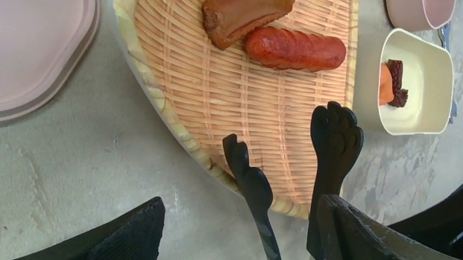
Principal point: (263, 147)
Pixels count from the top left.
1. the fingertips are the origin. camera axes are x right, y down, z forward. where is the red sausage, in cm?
(2.3, -9.1, 7.0)
